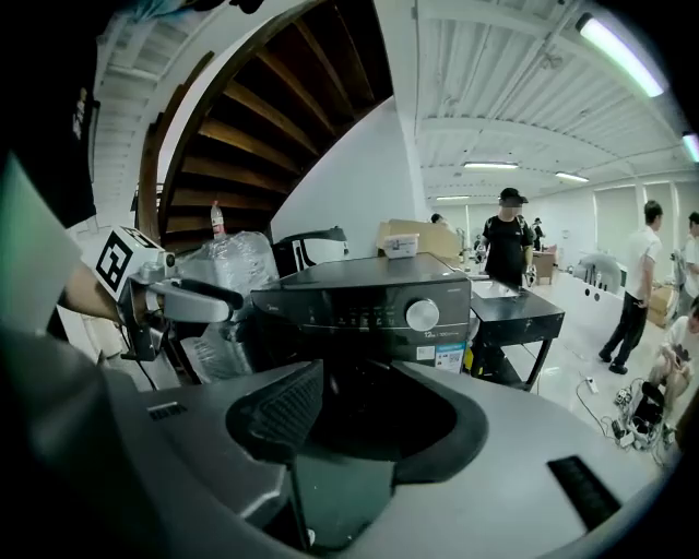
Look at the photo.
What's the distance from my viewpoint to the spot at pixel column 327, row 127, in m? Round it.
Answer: Around 1.27 m.
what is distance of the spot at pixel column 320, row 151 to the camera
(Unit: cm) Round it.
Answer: I'd estimate 156 cm.
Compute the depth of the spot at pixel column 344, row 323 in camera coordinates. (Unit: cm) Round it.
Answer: Its depth is about 37 cm.
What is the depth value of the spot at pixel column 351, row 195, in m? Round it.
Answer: The camera is 1.67 m from the spot at pixel column 351, row 195.
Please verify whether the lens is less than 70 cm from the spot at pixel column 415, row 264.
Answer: yes
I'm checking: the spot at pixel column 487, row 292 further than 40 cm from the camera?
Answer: yes
